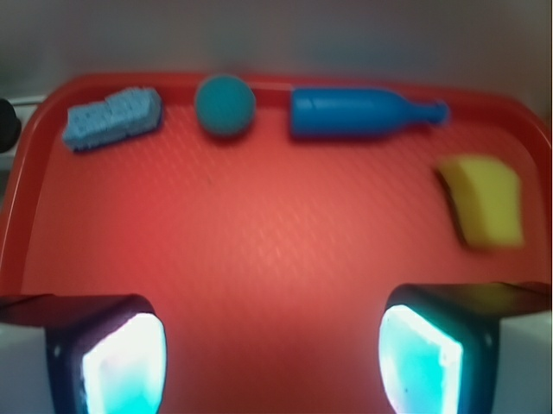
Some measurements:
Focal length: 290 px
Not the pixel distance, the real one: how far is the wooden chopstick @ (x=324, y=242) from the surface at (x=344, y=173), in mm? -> no wooden chopstick visible
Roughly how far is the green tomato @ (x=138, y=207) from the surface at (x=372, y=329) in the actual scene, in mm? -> not in frame
